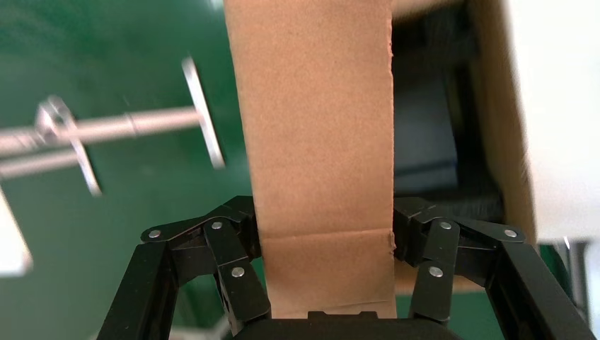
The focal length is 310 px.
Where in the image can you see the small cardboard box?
(318, 120)

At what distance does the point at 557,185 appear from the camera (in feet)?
1.698

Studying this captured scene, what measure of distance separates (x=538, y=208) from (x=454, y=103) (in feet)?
0.784

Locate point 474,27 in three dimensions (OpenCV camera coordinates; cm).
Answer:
(27.5, -23.2, 48.3)

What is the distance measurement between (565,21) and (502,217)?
30.5cm

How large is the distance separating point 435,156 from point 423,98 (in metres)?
0.119

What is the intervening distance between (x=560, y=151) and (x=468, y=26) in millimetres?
254

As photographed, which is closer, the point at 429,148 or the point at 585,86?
the point at 585,86

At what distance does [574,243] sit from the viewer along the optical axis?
1.786ft

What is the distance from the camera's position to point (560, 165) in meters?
0.506

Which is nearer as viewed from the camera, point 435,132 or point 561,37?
point 561,37

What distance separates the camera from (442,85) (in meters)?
0.571

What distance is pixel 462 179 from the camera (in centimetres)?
60.9

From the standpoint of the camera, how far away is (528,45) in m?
0.465

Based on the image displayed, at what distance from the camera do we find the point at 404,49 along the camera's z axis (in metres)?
0.529

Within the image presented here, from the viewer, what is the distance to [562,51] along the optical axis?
0.454 m

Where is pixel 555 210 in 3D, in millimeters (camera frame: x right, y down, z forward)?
(444, 64, 531)
